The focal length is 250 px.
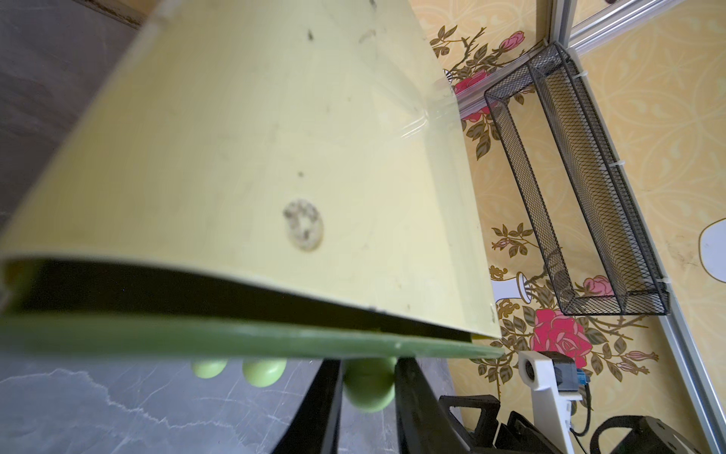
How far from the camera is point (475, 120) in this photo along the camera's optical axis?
624mm

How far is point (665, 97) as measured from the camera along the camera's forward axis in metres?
0.450

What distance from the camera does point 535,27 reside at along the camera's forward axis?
465 millimetres

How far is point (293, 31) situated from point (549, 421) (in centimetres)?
37.3

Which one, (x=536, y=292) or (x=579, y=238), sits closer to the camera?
(x=579, y=238)

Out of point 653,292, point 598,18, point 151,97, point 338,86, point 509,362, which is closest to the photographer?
point 151,97

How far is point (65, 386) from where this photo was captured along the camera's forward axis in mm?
157

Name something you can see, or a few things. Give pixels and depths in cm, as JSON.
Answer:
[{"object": "top knob", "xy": [369, 386], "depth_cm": 9.1}]

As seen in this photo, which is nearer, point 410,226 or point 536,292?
point 410,226

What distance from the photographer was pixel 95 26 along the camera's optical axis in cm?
22.3

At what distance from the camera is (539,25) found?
46.1 centimetres

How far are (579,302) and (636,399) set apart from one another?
0.604ft

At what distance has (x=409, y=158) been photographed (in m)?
0.095

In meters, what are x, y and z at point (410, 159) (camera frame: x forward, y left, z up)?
(0.096, -0.017, 0.022)

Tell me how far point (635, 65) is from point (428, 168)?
646mm

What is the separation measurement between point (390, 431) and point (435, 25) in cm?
58.9

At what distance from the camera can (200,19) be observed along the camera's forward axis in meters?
0.045

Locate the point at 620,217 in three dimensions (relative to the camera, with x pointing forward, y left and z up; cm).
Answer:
(45.4, -45.8, 0.5)
